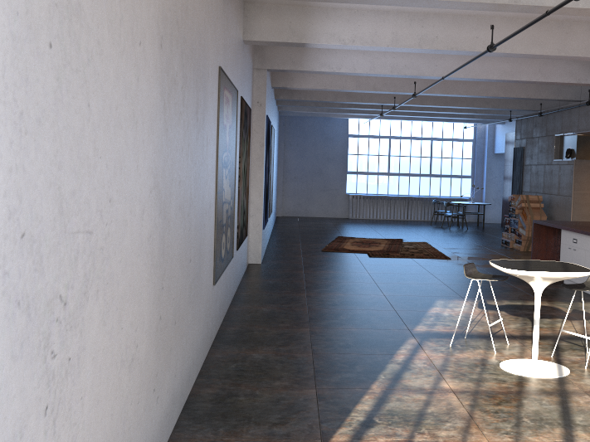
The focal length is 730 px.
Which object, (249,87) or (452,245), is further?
(452,245)

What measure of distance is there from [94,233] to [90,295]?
0.76ft

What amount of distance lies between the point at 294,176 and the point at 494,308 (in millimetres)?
17155

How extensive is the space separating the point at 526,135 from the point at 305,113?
8.09 meters

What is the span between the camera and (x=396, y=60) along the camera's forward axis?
42.5 feet

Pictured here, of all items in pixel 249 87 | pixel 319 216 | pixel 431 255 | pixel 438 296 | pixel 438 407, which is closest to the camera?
pixel 438 407

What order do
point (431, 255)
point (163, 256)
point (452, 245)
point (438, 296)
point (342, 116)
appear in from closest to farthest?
point (163, 256)
point (438, 296)
point (431, 255)
point (452, 245)
point (342, 116)

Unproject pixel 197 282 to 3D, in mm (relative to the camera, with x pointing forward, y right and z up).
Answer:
(6008, -777, -494)

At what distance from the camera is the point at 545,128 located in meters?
17.4

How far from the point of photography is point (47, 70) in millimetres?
2231

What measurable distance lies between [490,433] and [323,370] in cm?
185

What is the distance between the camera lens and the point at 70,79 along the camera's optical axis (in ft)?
8.06

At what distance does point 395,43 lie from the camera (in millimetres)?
10087

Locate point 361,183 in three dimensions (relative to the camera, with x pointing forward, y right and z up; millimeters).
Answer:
(26326, 2392, 1345)

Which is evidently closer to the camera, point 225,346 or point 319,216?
point 225,346

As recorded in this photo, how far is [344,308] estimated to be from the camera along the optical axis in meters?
9.23

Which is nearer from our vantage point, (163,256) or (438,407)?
(163,256)

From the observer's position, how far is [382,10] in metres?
10.1

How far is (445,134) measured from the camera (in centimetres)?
2620

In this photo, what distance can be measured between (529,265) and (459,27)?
475 centimetres

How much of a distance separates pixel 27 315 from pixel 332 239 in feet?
53.2

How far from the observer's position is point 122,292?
3.32 m

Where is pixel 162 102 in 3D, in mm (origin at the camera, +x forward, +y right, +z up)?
(4126, -732, 658)
